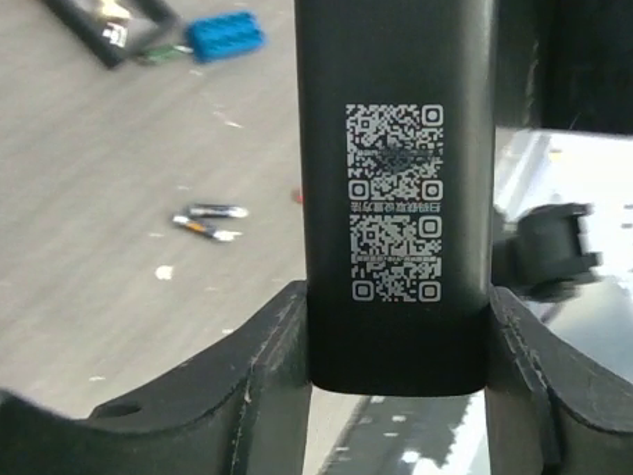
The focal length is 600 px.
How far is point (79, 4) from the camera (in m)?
0.423
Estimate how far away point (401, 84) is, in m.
0.113
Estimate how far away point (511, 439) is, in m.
0.095
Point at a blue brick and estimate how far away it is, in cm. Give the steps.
Pixel: (222, 36)
Edge pixels: (187, 45), (259, 27)
Apparent size = √((259 - 187)² + (45 - 27)²) = 74 px
Actual size ≈ 6.5 cm
Depth = focal length · actual size / apparent size = 600 · 6.5 / 74 = 52.7 cm
